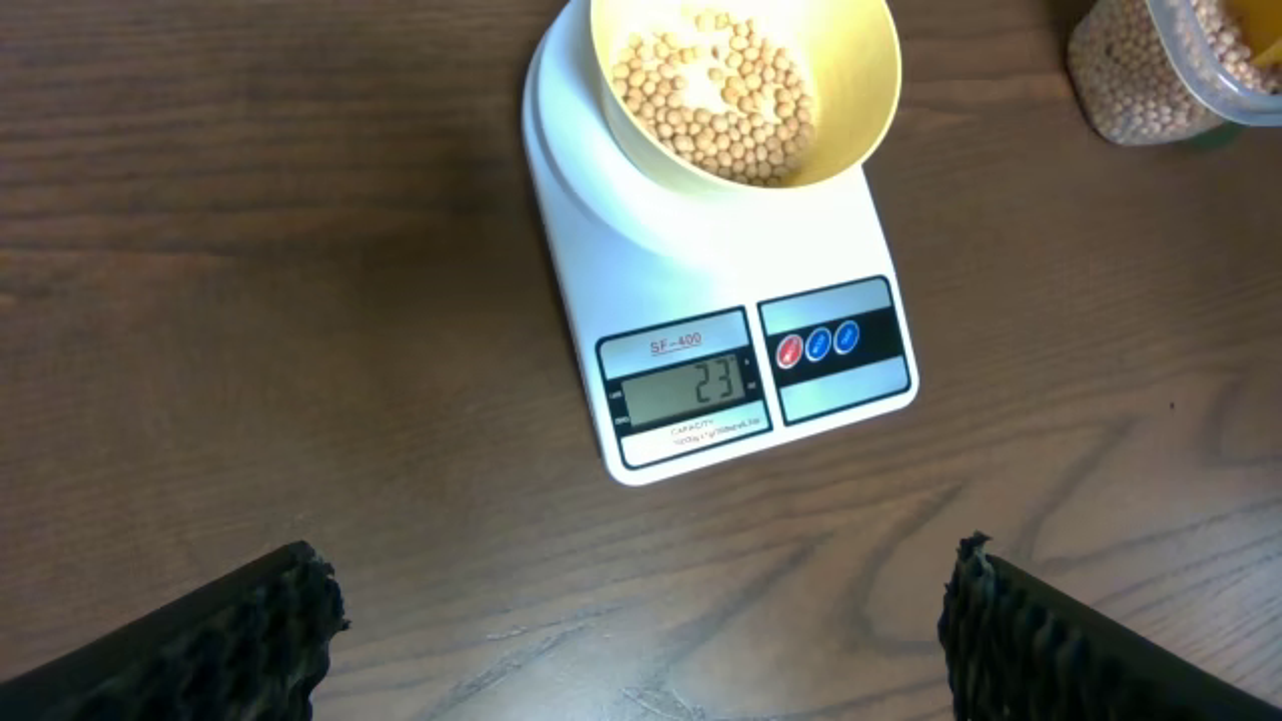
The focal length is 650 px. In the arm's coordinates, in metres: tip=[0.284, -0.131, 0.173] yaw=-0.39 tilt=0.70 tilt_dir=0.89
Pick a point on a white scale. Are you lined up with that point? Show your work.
White scale: pixel (736, 307)
Where the gripper would land if lowered vertically: (540, 534)
Error right in the image ≈ 0.077 m
Error up in the image ≈ 0.094 m
Image right, in the arm's axes = (cos(yaw), sin(yaw)) = (cos(-0.39), sin(-0.39)) = (0.925, -0.380)
Image up, in the arm's axes = (-sin(yaw), cos(yaw)) = (0.380, 0.925)
Move = error right · image right + error up · image up = 0.077 · (0.925, -0.380) + 0.094 · (0.380, 0.925) = (0.107, 0.058) m
Target = tip + move = (0.284, -0.131) + (0.107, 0.058) = (0.391, -0.073) m
Length of the move = √(0.107² + 0.058²) = 0.122 m
Lined up (within 0.02 m)? 0.122 ≥ 0.02, so no
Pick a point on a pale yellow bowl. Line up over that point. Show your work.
Pale yellow bowl: pixel (834, 33)
Where the gripper would land if lowered vertically: (540, 534)
Error right in the image ≈ 0.106 m
Error up in the image ≈ 0.202 m
Image right, in the arm's axes = (cos(yaw), sin(yaw)) = (cos(-0.39), sin(-0.39)) = (0.925, -0.380)
Image up, in the arm's axes = (-sin(yaw), cos(yaw)) = (0.380, 0.925)
Move = error right · image right + error up · image up = 0.106 · (0.925, -0.380) + 0.202 · (0.380, 0.925) = (0.175, 0.147) m
Target = tip + move = (0.284, -0.131) + (0.175, 0.147) = (0.459, 0.016) m
Length of the move = √(0.175² + 0.147²) = 0.229 m
Lined up before moving (within 0.02 m)? 0.229 ≥ 0.02, so no
